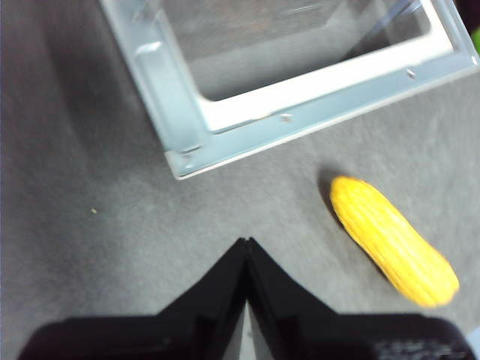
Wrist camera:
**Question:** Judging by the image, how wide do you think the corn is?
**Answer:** I'd say 4.1 cm.

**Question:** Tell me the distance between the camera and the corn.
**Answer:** Roughly 26.4 cm from the viewpoint.

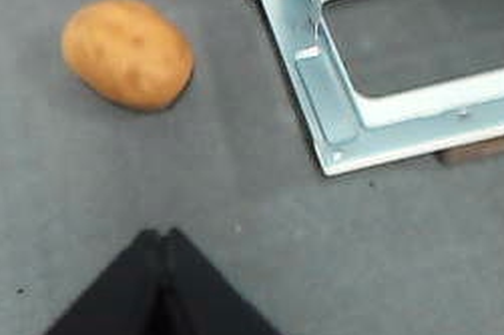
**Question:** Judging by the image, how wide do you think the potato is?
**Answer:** I'd say 8.7 cm.

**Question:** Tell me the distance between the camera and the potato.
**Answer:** Roughly 56.1 cm from the viewpoint.

